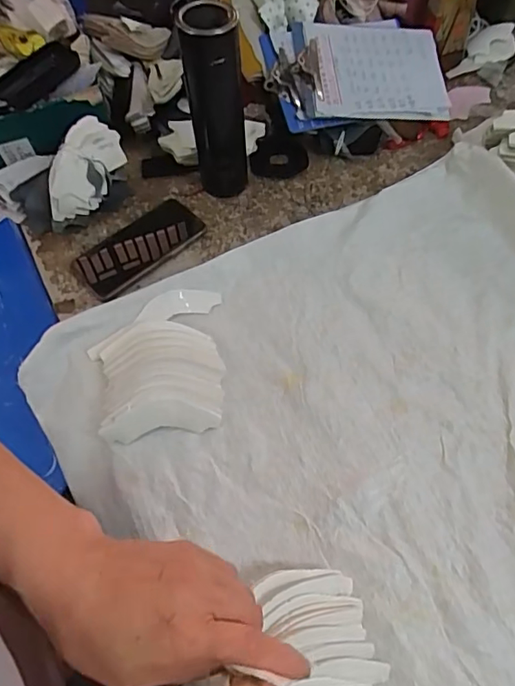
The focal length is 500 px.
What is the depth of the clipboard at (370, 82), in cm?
73.0
